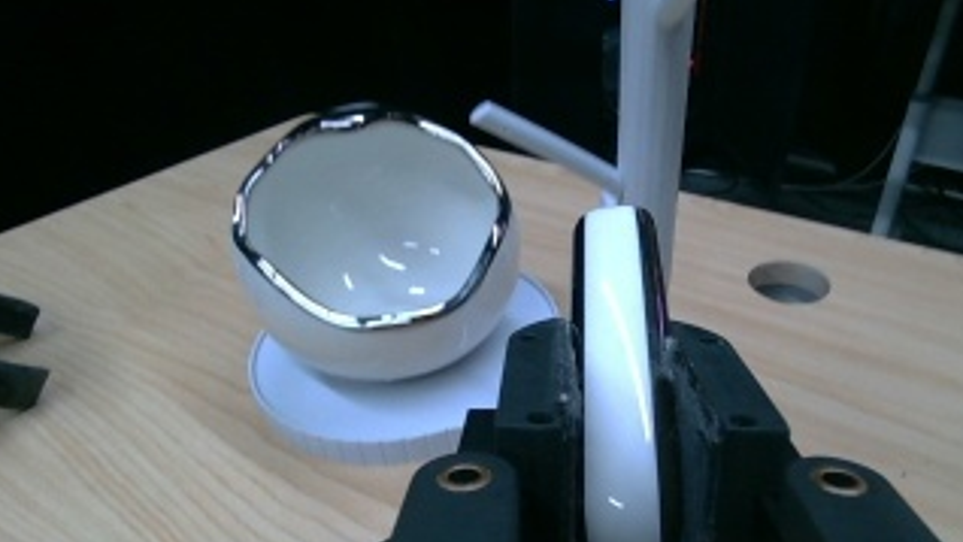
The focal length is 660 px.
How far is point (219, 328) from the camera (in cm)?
40.0
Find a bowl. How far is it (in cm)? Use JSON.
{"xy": [373, 237], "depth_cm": 36.0}
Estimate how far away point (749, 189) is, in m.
1.974
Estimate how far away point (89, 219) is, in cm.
53.0
